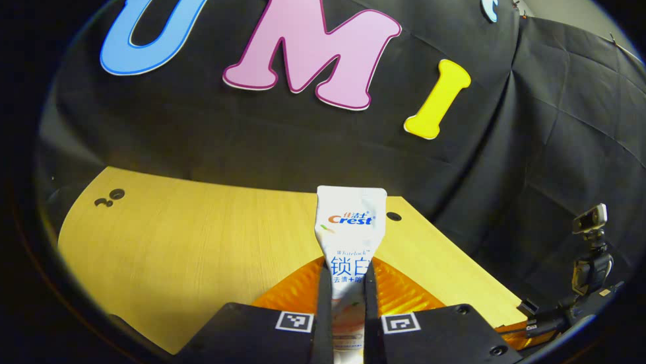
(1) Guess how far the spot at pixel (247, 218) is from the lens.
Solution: 0.484 m
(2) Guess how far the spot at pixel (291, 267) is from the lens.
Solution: 0.388 m
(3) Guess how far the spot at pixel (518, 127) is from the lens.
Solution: 0.553 m
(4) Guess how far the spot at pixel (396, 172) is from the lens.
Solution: 0.672 m
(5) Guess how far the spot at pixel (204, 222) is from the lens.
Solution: 0.423 m
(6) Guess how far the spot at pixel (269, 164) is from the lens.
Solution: 0.556 m
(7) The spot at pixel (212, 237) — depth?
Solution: 0.394 m
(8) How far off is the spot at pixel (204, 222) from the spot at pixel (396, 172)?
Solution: 0.591 m
